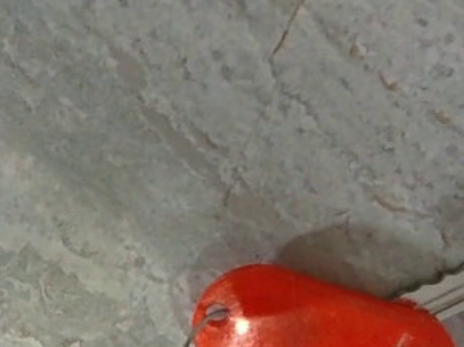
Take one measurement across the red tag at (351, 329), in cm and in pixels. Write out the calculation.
Actual size ≈ 4.5 cm
Endpoints: (193, 317), (451, 338)
Size in the image = √((451 - 193)² + (338 - 317)²) = 259 px
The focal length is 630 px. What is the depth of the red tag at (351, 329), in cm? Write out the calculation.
Distance = focal length · actual size / size in the image = 630 · 4.5 / 259 = 10.9 cm
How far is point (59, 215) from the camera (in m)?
0.105
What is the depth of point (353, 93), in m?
0.099
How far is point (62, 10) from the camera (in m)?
0.095
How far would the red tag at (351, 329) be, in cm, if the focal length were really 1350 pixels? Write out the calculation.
Distance = focal length · actual size / size in the image = 1350 · 4.5 / 259 = 23.5 cm
